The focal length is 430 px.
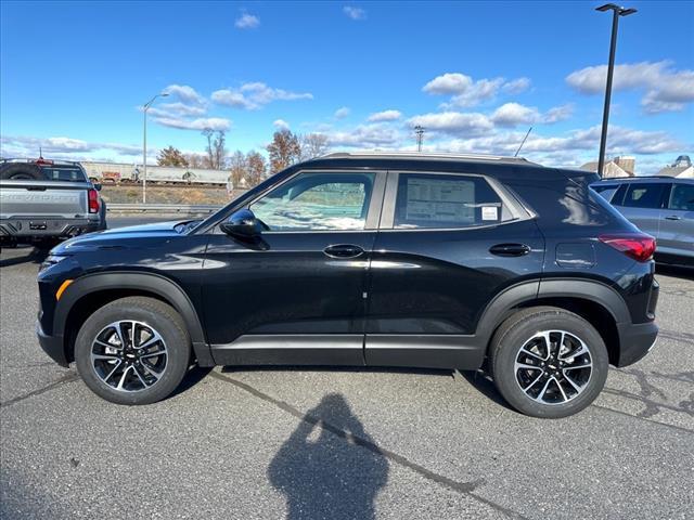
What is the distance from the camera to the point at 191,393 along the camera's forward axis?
338 cm

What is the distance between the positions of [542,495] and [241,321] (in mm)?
2121

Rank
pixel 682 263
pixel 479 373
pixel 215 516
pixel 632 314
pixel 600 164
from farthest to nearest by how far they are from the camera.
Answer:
pixel 600 164
pixel 682 263
pixel 479 373
pixel 632 314
pixel 215 516

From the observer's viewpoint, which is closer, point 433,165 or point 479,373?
point 433,165

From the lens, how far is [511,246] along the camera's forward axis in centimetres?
296

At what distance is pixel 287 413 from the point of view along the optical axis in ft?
10.2

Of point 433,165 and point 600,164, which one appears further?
point 600,164

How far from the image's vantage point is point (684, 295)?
683 cm

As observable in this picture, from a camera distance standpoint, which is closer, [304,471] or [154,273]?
[304,471]

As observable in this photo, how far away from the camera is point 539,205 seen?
10.0 feet

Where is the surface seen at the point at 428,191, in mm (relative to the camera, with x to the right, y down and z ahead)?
(590, -497, 3127)

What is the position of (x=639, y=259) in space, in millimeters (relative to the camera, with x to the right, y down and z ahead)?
(2021, -4, 2998)

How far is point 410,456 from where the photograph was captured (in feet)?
8.69

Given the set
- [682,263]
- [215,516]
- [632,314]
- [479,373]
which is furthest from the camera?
[682,263]

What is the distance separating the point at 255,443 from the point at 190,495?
522 mm

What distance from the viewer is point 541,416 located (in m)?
3.09

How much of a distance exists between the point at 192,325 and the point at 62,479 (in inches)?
44.2

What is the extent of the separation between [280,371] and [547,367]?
2.11 metres

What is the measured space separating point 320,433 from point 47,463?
1624 mm

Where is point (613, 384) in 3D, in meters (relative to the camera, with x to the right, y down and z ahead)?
(2.24, 1.05, 3.65)

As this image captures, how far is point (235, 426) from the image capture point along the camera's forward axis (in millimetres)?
2951

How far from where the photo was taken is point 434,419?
3057 millimetres

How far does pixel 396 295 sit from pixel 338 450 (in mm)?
1066
